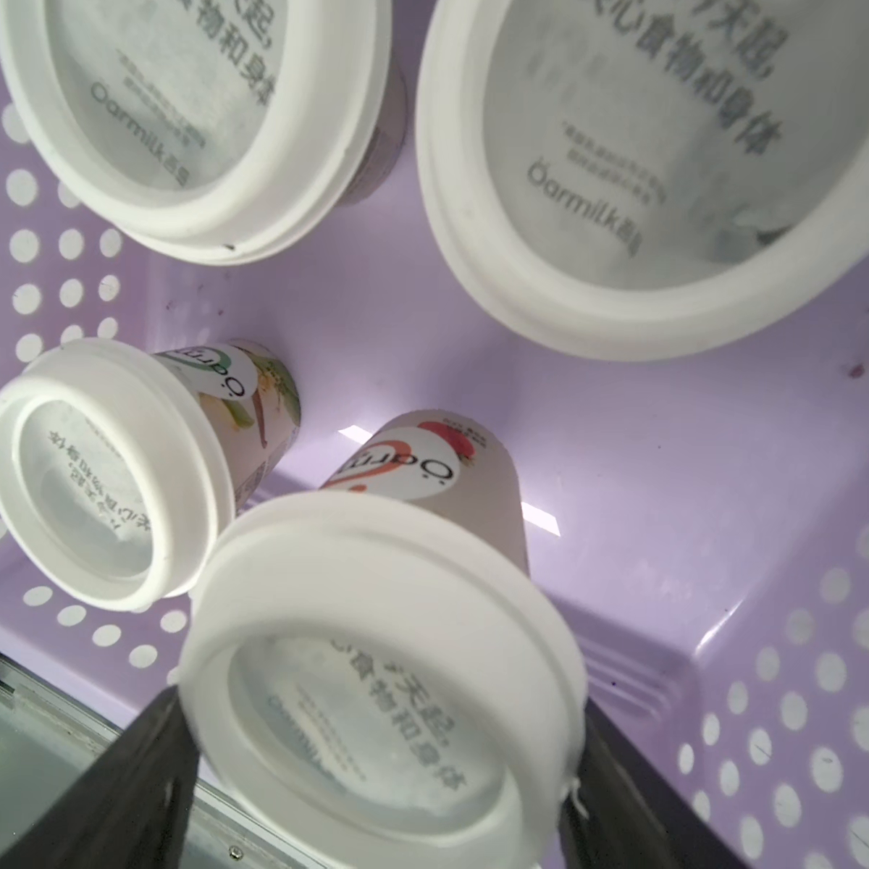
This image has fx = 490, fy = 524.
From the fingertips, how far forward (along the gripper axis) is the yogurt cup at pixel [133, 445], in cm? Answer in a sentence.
For the fingertips to be even with the yogurt cup at pixel [133, 445], the arm must advance 3.6 cm.
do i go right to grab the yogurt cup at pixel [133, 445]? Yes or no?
No.
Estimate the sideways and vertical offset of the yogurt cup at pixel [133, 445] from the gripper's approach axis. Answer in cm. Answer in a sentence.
The alignment correction needed for the yogurt cup at pixel [133, 445] in the gripper frame is 5.6 cm to the left and 3.6 cm up.
